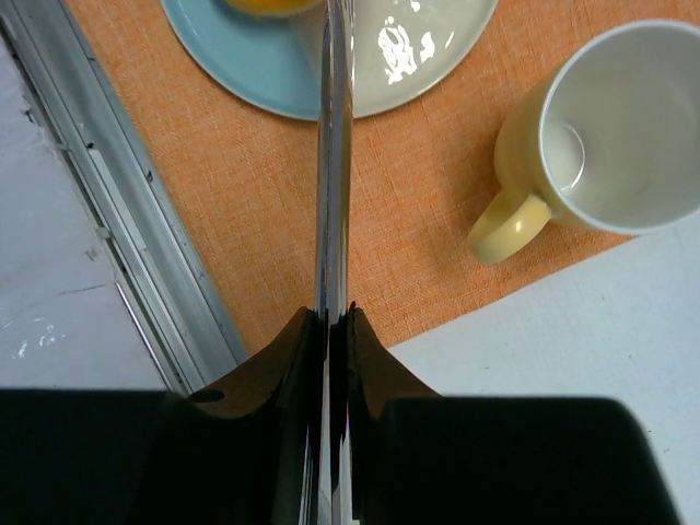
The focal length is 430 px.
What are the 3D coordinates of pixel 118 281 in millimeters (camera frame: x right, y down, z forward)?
(-158, 9, 289)

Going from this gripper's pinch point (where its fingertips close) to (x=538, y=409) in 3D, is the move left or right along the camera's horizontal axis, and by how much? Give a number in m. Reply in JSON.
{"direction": "right", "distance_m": 0.021}

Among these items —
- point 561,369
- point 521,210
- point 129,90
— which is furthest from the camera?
point 561,369

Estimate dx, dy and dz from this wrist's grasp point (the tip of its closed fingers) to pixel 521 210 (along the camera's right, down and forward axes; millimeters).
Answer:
(78, -41, 31)

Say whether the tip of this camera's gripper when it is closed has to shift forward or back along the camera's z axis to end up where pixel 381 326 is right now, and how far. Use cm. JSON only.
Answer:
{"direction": "forward", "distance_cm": 12.6}

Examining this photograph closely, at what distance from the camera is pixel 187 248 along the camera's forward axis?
29.2 centimetres

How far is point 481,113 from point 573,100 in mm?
52

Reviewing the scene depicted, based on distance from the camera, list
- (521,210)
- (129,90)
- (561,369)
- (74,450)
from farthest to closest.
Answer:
1. (561,369)
2. (129,90)
3. (521,210)
4. (74,450)

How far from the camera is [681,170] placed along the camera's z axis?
0.591ft

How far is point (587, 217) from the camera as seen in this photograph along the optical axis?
0.17 m

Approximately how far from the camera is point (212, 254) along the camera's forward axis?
0.896 feet

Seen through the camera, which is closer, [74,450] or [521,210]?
[74,450]

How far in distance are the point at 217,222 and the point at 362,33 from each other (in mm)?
144

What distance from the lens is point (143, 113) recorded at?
0.866 feet

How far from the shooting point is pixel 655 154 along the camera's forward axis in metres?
0.20

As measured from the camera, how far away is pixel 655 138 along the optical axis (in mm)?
195

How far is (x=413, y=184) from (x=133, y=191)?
0.19m

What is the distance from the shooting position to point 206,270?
0.28 metres

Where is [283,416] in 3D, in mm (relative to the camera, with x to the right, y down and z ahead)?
(-10, 23, 66)

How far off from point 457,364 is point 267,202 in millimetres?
165

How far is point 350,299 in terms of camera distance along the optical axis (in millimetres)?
277

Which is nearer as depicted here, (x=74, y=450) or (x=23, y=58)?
(x=74, y=450)

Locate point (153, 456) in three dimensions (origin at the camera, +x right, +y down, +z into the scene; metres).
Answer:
(-0.015, 0.014, 0.031)

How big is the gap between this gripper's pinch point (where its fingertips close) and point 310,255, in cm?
12.9

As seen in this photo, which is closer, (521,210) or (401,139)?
(521,210)

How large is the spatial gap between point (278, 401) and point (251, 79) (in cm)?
23.4

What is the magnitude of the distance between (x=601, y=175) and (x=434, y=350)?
14.5 cm
